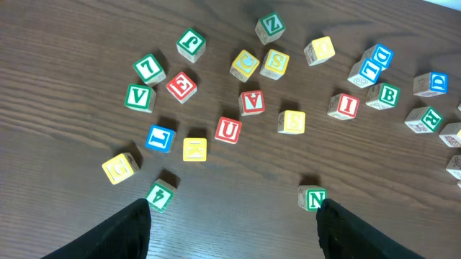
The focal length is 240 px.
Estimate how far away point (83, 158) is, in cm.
31.8
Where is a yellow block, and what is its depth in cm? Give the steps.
Location: (194, 147)
Edges: (183, 150), (206, 150)
Apparent size = 206 - 183 = 23 px
Actual size ≈ 3.0 cm
Depth = focal length * actual size / apparent size = 240 * 3.0 / 23 = 31.3 cm
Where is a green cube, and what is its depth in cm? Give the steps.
Location: (140, 100)
Edges: (137, 110), (143, 86)
Apparent size = sqrt((143 - 137)^2 + (110 - 86)^2) = 25 px
Actual size ≈ 3.3 cm
Depth = focal length * actual size / apparent size = 240 * 3.3 / 25 = 31.7 cm
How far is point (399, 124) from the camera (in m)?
0.380
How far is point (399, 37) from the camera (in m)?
0.391
